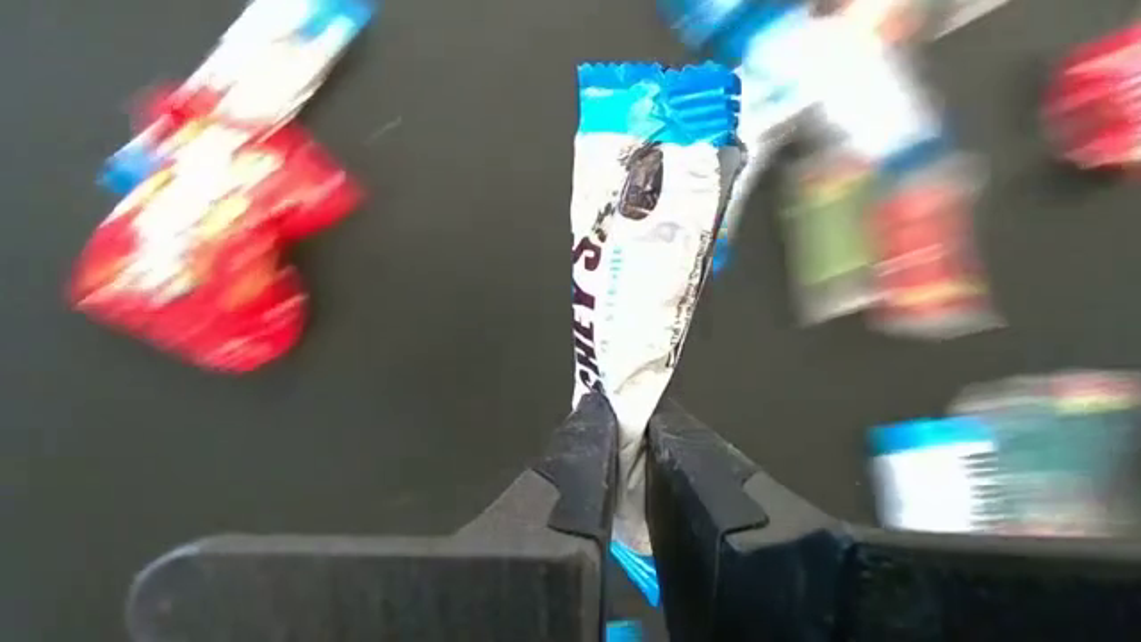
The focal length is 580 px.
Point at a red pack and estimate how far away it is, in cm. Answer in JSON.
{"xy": [188, 279], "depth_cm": 17.7}
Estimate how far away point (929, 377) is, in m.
0.25
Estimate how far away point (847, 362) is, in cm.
24.5
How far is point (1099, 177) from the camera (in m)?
0.28
